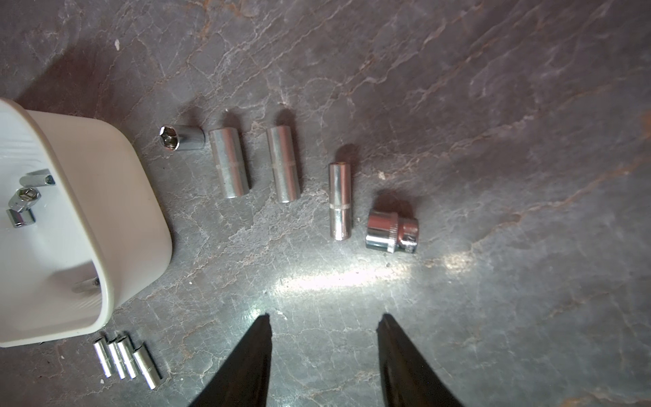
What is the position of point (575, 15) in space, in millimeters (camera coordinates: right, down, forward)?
(122, -83, 109)

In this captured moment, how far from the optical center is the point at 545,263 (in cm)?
13.5

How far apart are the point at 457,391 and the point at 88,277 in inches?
15.24

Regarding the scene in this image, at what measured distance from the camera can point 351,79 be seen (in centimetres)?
14.3

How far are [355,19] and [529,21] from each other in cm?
8.8

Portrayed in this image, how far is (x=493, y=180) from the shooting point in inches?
5.25

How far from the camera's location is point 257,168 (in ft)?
0.58

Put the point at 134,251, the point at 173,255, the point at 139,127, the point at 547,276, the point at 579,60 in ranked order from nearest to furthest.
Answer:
the point at 579,60 → the point at 547,276 → the point at 134,251 → the point at 139,127 → the point at 173,255

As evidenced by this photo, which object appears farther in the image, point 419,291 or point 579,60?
point 419,291

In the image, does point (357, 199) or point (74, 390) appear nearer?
point (357, 199)

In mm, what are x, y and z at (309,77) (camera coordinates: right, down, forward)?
(-8, -75, 150)

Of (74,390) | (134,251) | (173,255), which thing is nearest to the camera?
(134,251)

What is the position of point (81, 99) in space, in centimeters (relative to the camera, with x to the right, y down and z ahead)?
(-22.3, -8.7, 21.2)

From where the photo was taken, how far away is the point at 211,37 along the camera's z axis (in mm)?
163

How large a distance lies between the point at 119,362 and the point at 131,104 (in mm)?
285

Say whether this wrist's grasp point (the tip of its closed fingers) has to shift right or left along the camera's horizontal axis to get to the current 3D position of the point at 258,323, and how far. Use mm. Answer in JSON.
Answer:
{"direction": "left", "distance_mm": 25}

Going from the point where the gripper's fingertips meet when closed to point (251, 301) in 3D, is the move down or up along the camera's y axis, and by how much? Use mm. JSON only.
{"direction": "down", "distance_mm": 35}

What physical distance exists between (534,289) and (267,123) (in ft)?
0.66

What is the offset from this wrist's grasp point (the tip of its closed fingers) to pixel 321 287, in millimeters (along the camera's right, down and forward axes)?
(0, 14, 88)

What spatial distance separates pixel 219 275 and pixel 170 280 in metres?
0.06

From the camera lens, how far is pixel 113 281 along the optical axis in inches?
6.16

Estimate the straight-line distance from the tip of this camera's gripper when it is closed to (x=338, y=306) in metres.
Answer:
0.09

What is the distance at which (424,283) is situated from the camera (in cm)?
15.8

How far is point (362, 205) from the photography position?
0.521 ft

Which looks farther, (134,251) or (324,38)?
(134,251)

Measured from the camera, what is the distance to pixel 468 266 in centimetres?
14.8

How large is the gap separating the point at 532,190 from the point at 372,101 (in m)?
0.10
